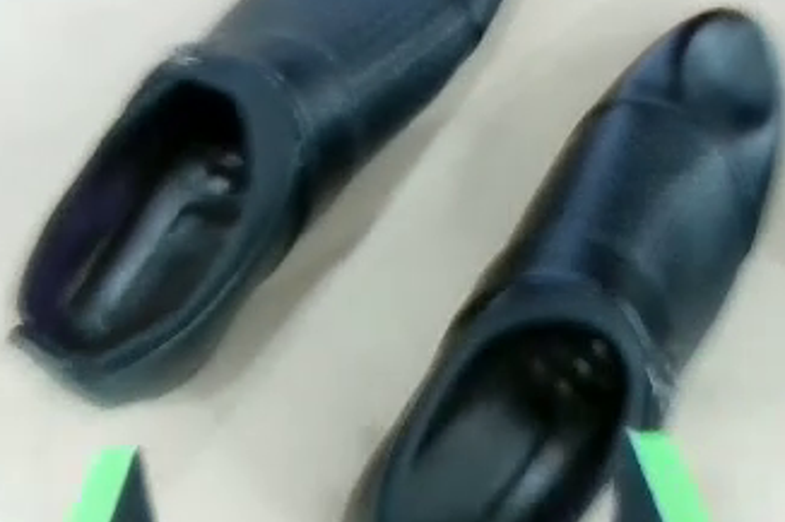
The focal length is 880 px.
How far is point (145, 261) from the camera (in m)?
0.29
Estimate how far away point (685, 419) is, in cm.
33.9
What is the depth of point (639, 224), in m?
0.29
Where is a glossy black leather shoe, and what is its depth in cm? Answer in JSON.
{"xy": [567, 350], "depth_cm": 26.6}
